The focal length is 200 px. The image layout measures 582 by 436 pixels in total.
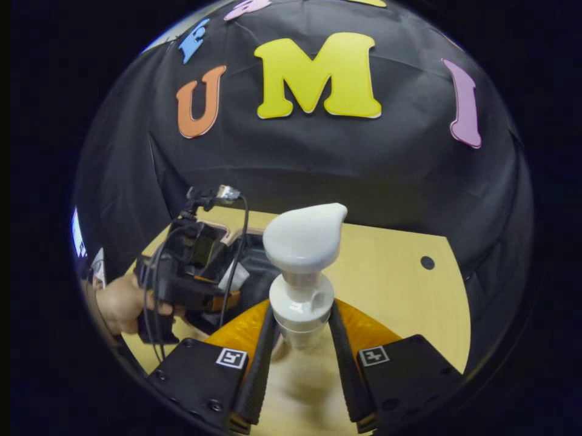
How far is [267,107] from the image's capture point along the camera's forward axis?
1.711ft

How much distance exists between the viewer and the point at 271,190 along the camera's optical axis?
686 mm

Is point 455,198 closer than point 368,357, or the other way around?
point 368,357

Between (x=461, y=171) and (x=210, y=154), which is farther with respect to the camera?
(x=210, y=154)

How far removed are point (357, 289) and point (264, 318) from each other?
0.375 metres

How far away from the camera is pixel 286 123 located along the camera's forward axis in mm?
551

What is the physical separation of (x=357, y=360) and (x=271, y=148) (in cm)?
64.1

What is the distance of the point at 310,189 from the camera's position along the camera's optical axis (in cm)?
65.6

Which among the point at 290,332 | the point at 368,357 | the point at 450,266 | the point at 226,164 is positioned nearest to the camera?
the point at 368,357

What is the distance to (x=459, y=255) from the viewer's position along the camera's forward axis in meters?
0.643

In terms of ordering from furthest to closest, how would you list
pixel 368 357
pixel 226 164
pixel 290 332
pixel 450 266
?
pixel 226 164
pixel 450 266
pixel 290 332
pixel 368 357

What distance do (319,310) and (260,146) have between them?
61.2 cm

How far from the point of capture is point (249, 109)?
1.791 feet

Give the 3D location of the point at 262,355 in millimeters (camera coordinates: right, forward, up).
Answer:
(-14, 72, -73)

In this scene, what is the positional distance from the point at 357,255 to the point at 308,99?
527 millimetres

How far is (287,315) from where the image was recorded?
0.103 meters

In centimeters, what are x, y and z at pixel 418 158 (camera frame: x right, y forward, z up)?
(37.6, 48.7, 21.4)

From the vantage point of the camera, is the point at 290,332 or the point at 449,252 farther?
the point at 449,252

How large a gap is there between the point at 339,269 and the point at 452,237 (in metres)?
0.545

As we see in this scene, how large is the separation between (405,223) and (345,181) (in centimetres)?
28.0

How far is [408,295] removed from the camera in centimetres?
37.9

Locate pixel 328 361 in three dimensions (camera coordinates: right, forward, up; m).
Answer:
(0.067, 0.268, -0.295)

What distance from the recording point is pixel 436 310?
1.056 ft
